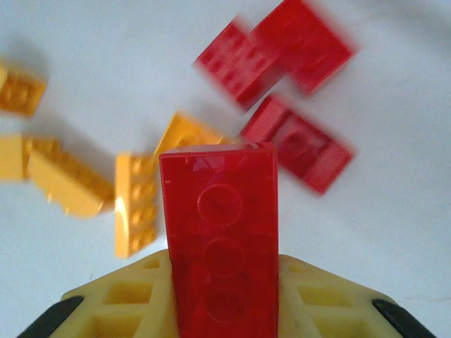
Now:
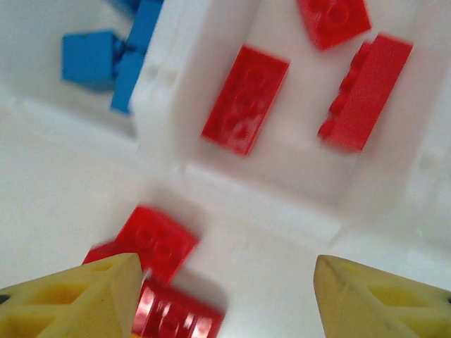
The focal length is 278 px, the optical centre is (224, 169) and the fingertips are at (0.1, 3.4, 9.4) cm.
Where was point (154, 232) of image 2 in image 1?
[306, 28]
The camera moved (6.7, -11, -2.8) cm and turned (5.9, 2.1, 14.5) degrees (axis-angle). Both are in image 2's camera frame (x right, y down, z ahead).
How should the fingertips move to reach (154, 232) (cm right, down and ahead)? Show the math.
Match in image 1: (306, 28)
Lens distortion: small
Without the rotation = (306, 28) rotated by (-5.9, -2.1, -14.5) degrees = (259, 49)
Parallax in y = 49 − 232 = -183 px
Pixels from centre = 49 − 169 = -120 px
Depth = (focal length × move down − pixels from centre × move ahead) ÷ parallax = (278 × (-11) − (-120) × (-2.8)) ÷ (-183) = (-3058 − 336) ÷ (-183) = -3394 ÷ (-183) = 18.5 cm
Right of the camera = (x − centre x) × depth ÷ focal length = (154 − 224) × 18.5 ÷ 278 = -4.7 cm
Down from the camera = (y − centre y) × depth ÷ focal length = (232 − 169) × 18.5 ÷ 278 = 4.2 cm
From the fingertips = (right, down, depth) − fingertips = (-4.7, 4.2, 18.5) − (0.1, 3.4, 9.4) = (-4.8, 0.8, 9.1) cm
Between the fingers? no
